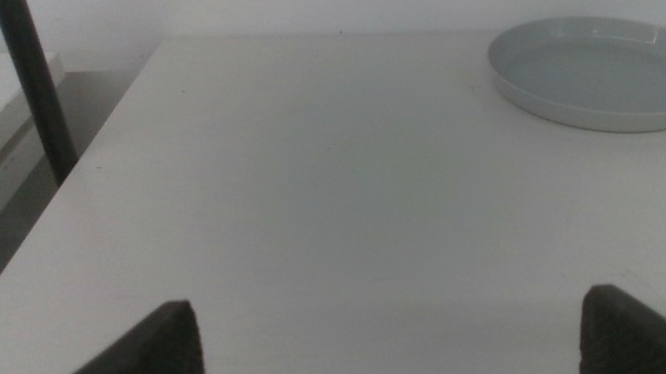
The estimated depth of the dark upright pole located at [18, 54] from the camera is 39.3 centimetres.
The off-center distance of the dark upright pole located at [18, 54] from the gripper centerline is 22.7 centimetres left.
